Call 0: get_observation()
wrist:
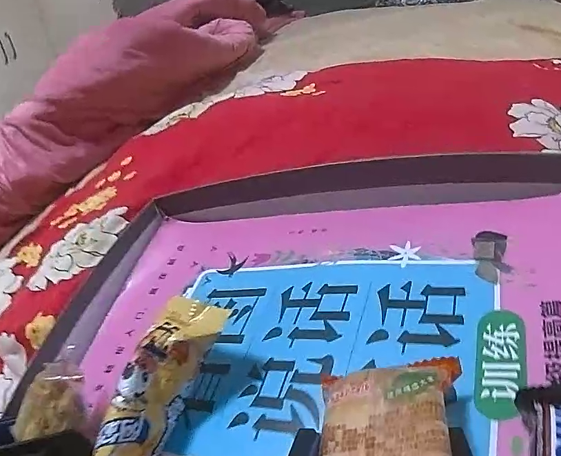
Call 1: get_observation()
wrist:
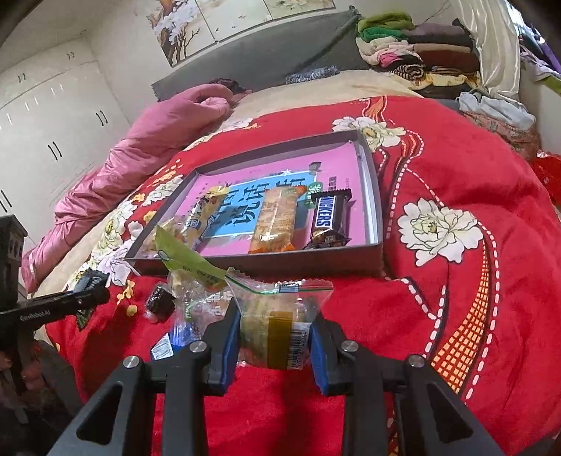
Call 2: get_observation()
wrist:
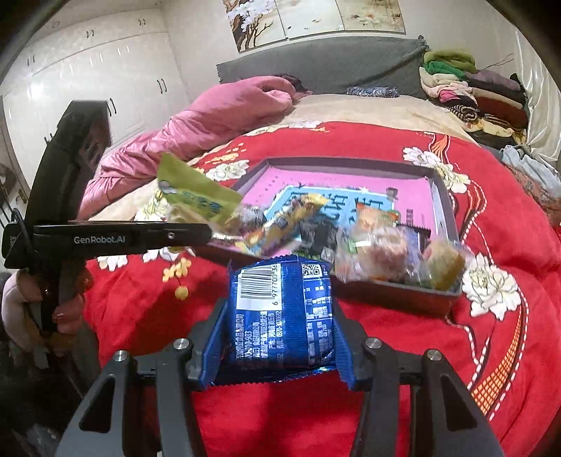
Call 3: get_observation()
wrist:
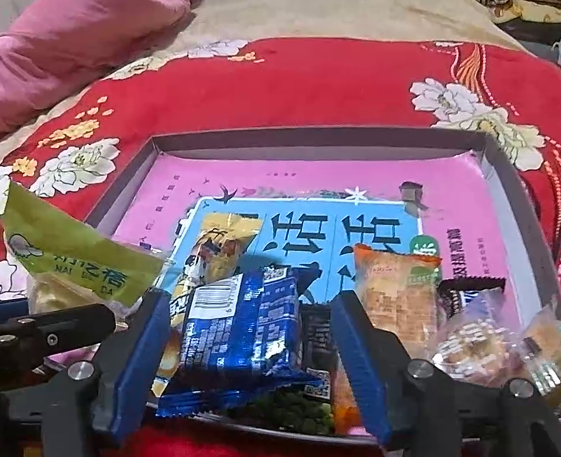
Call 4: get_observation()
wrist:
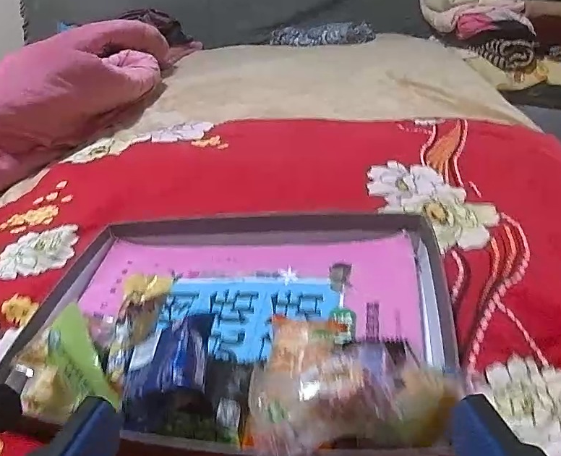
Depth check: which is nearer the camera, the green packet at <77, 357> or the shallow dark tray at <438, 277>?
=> The green packet is the nearer one.
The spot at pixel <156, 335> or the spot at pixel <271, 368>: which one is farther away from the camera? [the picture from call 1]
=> The farther one is the spot at pixel <156, 335>.
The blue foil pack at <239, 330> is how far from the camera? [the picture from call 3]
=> Somewhere near 139 millimeters.
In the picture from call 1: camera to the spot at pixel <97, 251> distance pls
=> Its depth is about 384 millimeters.
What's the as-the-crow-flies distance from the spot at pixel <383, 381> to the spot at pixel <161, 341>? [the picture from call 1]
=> Looks like 175 millimeters.
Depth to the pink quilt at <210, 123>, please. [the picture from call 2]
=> Maybe 691 millimeters.
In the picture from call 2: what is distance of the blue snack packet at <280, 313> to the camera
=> It's roughly 94 millimeters from the lens.
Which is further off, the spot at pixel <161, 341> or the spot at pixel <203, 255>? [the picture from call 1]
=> The spot at pixel <203, 255> is the more distant one.
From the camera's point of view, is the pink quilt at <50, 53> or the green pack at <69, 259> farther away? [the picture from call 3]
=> My answer is the pink quilt.
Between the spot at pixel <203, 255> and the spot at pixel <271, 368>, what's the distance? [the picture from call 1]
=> About 171 millimeters.
